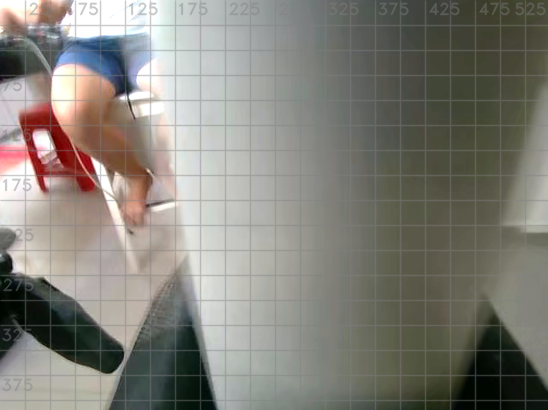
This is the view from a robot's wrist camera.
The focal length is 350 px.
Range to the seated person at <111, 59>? Roughly 88.0 cm.
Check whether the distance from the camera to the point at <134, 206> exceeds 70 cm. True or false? True
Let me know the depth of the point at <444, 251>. The camera is 5.2 cm from the point at <444, 251>.
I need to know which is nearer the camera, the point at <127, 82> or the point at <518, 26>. Going with the point at <518, 26>.
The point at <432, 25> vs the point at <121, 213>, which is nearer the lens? The point at <432, 25> is the nearer one.
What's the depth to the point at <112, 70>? I'd say 87.5 cm.
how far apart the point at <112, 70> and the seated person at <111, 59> Around 2.9 cm, point to point.
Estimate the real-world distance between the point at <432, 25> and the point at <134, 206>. It comes to 105.0 cm.
